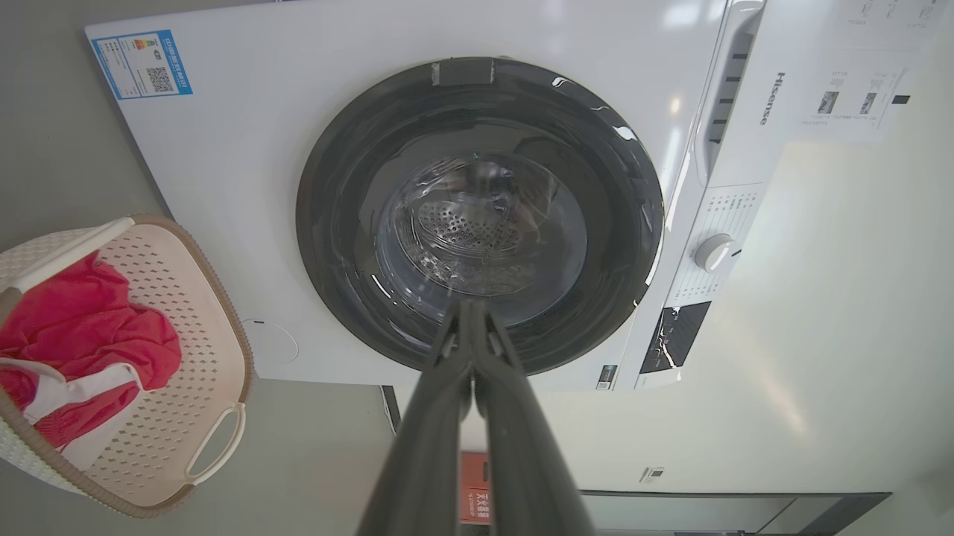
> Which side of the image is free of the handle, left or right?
right
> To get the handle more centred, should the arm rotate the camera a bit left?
yes
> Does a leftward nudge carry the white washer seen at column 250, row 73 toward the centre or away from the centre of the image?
away from the centre
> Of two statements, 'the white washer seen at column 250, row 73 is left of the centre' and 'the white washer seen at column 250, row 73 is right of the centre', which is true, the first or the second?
the first
